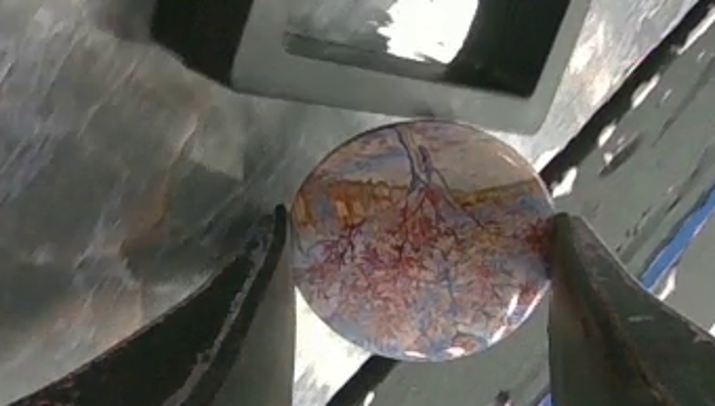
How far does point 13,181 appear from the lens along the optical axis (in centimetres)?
12.1

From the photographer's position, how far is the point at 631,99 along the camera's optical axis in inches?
8.48

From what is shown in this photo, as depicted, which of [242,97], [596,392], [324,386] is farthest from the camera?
[242,97]

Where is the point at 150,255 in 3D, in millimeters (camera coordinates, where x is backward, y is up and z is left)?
(-140, -8, 30)

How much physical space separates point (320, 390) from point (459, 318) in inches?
2.06

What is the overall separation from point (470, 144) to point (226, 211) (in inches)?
1.57

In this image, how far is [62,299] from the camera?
5.23 inches

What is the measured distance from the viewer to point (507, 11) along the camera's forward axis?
6.49 inches

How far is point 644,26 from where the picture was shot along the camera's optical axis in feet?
0.678

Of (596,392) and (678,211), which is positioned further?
(678,211)

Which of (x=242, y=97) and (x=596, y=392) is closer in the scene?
(x=596, y=392)

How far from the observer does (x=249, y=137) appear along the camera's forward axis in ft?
0.470

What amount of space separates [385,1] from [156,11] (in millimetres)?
42

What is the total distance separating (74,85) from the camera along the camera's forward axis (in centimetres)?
12.1

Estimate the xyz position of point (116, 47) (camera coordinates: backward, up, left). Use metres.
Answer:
(-0.123, 0.021, 0.032)

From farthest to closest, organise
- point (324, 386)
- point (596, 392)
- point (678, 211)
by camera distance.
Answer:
point (678, 211) → point (324, 386) → point (596, 392)

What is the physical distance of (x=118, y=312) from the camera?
0.461 feet

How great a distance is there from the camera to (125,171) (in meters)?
0.131

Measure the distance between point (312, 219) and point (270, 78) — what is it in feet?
0.090

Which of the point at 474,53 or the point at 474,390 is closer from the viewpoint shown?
the point at 474,53

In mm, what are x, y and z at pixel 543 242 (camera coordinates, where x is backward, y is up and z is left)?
(-139, -6, -29)

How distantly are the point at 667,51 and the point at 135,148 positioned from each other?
144 millimetres

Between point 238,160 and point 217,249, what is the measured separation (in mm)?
15
